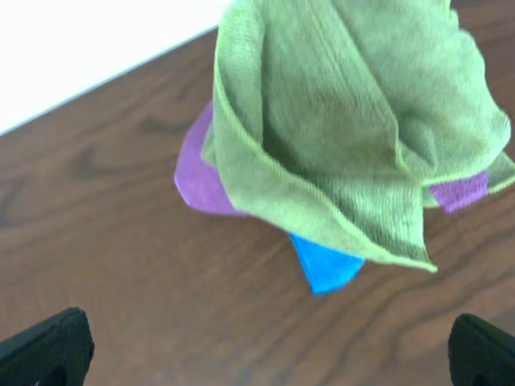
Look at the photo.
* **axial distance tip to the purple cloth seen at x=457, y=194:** 15 cm
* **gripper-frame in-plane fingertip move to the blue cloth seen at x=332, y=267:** right 5 cm and down 9 cm
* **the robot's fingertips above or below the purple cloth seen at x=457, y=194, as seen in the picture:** below
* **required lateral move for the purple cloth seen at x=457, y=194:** right
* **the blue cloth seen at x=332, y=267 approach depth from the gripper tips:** 17 cm
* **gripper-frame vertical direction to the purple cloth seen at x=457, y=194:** down
